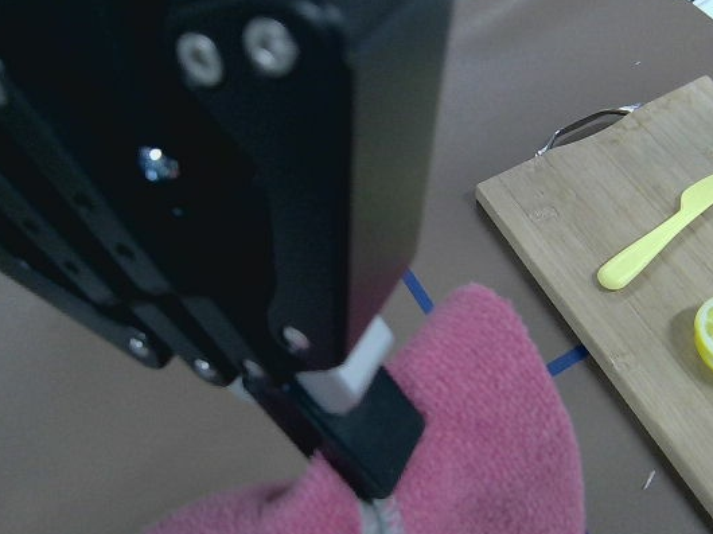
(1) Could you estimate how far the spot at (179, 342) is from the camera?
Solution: 12.9 cm
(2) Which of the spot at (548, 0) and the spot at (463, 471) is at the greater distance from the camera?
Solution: The spot at (548, 0)
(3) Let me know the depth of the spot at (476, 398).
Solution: 16.1 cm
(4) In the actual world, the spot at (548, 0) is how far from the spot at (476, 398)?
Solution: 60.5 cm
